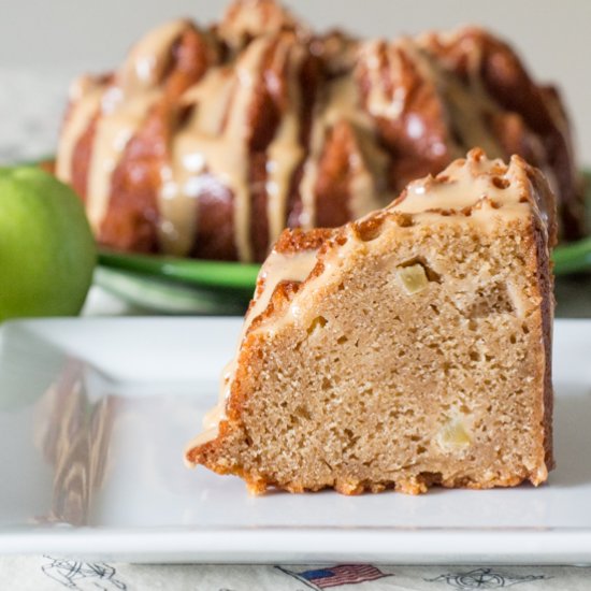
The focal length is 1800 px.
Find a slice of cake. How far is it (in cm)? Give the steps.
Location: (399, 346)
Edge pixels: (238, 475), (553, 224)
Size in the image = sqrt((553 - 238)^2 + (475 - 224)^2) = 403 px
Real size ≈ 10.3 cm
Distance = focal length * real size / size in the image = 1800 * 10.3 / 403 = 46.0 cm
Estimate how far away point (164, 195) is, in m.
0.655
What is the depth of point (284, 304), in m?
0.457
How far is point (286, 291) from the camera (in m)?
0.459
